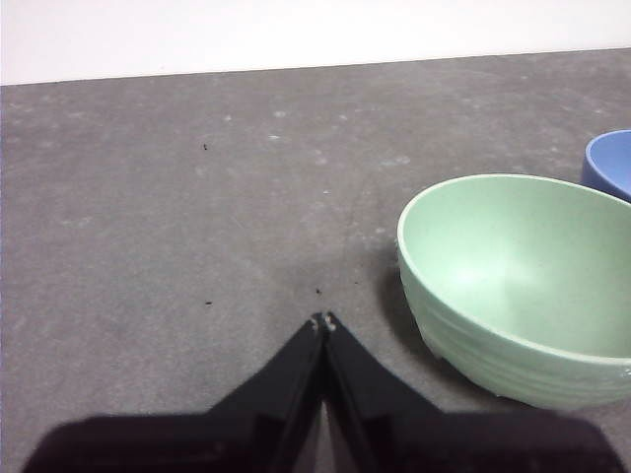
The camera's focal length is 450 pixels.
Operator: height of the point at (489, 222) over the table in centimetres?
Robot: 4.5 cm
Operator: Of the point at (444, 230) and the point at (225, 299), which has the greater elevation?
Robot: the point at (444, 230)
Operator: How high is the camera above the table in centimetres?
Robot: 21.3 cm
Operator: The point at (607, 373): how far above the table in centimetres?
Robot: 7.1 cm
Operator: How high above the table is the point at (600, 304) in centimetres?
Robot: 2.6 cm
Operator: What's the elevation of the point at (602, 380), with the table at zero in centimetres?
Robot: 6.5 cm
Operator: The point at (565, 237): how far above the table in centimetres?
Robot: 4.5 cm
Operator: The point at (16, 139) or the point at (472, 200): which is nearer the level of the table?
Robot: the point at (16, 139)
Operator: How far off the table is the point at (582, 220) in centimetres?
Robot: 5.7 cm
